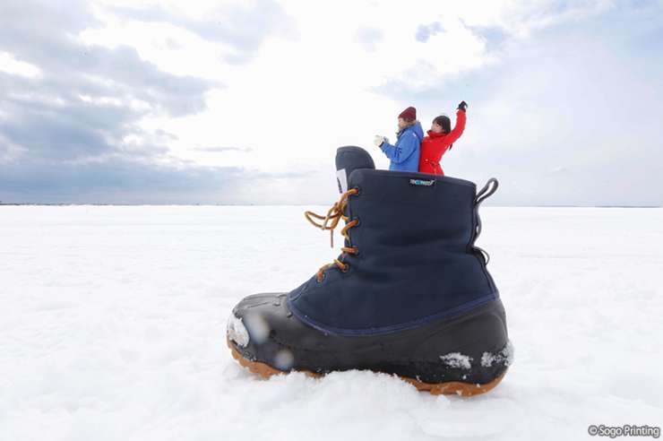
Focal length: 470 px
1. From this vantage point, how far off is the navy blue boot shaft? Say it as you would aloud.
fifty centimetres
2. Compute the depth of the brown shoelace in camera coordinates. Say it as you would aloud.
fifty-six centimetres
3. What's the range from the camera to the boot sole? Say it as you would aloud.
forty-eight centimetres
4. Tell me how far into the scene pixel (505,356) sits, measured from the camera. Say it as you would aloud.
forty-eight centimetres
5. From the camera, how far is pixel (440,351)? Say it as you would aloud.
forty-seven centimetres
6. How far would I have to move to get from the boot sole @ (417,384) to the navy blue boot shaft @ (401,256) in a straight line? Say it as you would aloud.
thirteen centimetres
